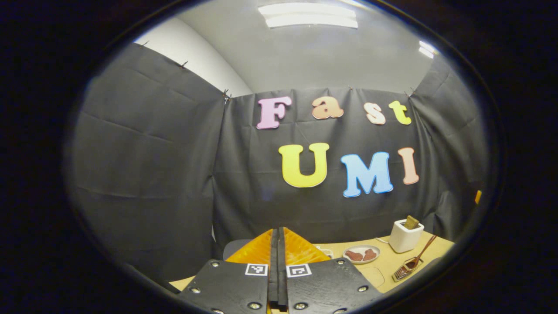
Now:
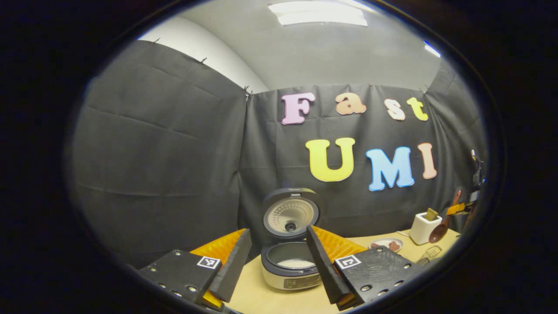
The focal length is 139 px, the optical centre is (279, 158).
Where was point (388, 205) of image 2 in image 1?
[365, 211]
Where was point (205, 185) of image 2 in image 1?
[180, 189]
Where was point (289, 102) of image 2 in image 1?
[265, 106]
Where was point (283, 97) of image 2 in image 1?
[260, 101]
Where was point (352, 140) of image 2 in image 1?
[326, 145]
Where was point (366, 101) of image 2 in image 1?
[345, 105]
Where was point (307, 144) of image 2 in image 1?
[280, 149]
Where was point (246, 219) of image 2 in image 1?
[220, 222]
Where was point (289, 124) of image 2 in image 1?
[264, 129]
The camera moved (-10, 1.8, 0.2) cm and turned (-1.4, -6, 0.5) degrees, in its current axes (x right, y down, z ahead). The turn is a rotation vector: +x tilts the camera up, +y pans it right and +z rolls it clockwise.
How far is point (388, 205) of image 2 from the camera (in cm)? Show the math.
Match in image 1: (365, 211)
Lens distortion: too large to triangulate
Estimated depth ≈ 73.2 cm
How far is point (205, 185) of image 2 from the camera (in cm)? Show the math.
Match in image 1: (180, 189)
Lens distortion: too large to triangulate
Estimated depth ≈ 81.9 cm
